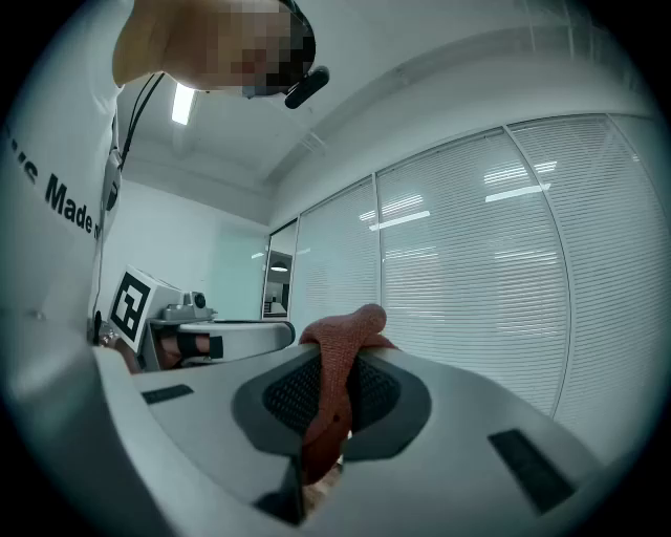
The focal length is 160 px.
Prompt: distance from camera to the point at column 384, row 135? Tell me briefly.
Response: Close to 121 centimetres.

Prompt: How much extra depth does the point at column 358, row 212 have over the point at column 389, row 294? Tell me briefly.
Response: By about 31 centimetres.

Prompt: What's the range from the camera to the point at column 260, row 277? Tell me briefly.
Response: 232 centimetres, roughly.

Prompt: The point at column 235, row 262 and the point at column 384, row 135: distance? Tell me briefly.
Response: It comes to 241 centimetres.

